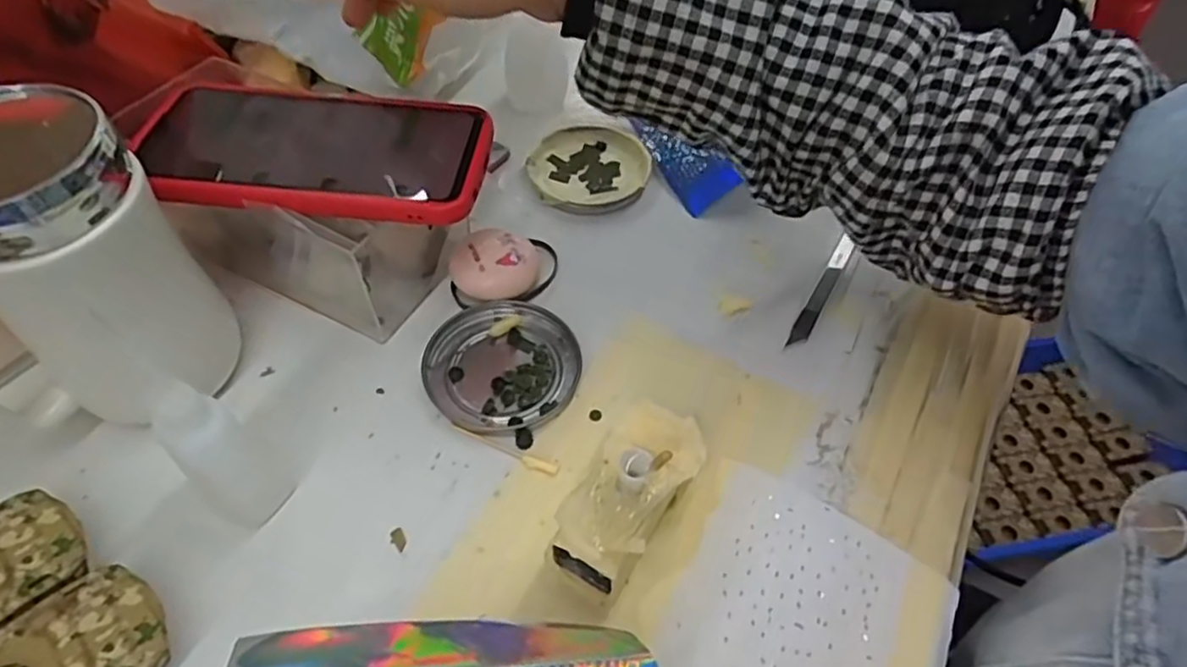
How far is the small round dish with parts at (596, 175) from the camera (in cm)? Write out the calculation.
Edges: (524, 168), (653, 168)
Actual size: about 8.5 cm
Apparent size = 653 - 524 = 129 px
Focal length: about 680 px
Distance = focal length * actual size / apparent size = 680 * 8.5 / 129 = 44.8 cm
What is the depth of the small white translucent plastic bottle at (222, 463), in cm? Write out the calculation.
Edges: (157, 401), (278, 510)
Actual size: about 6.7 cm
Apparent size = sqrt((278 - 157)^2 + (510 - 401)^2) = 163 px
Distance = focal length * actual size / apparent size = 680 * 6.7 / 163 = 28.0 cm
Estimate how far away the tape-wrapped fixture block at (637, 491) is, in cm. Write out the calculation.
Edges: (690, 416), (578, 589)
Actual size: about 8.9 cm
Apparent size = sqrt((690 - 578)^2 + (589 - 416)^2) = 206 px
Distance = focal length * actual size / apparent size = 680 * 8.9 / 206 = 29.4 cm
